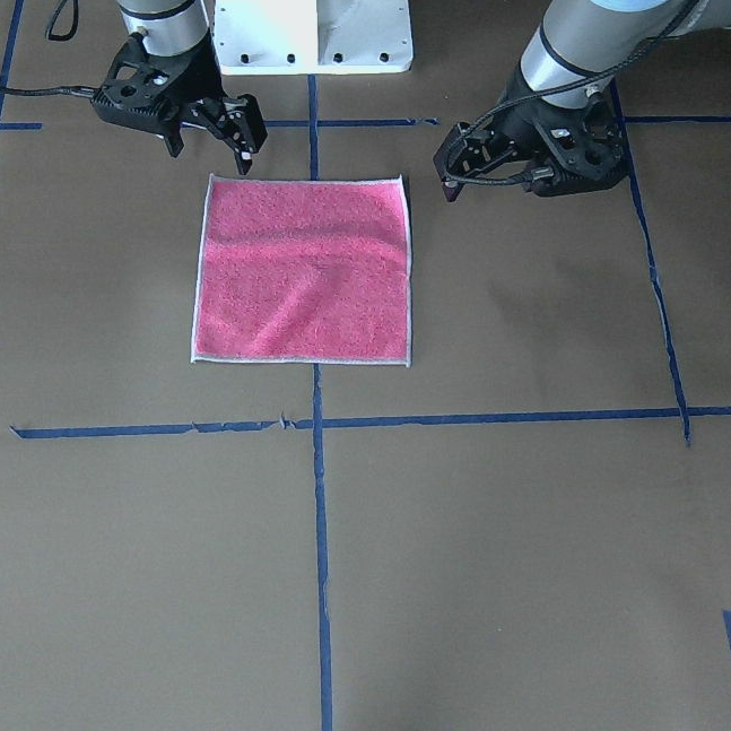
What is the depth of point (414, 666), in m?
0.75
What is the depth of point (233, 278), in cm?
90.0
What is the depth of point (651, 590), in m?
0.78
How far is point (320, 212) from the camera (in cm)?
93.8
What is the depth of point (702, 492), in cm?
82.1
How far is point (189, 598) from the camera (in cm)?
75.8
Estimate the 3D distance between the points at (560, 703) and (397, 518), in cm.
22.9
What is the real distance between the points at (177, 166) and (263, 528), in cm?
45.6
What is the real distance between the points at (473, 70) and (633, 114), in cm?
21.8
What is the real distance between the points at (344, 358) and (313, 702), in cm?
34.5
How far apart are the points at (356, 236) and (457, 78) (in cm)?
28.7
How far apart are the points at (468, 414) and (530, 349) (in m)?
0.11
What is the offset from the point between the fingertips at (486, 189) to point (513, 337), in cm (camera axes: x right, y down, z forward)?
4.0, 15.7, 6.4
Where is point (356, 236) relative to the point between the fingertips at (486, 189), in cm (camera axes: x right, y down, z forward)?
-13.9, 3.8, 9.9
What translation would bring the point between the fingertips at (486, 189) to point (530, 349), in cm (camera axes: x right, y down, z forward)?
5.9, 17.1, 6.2
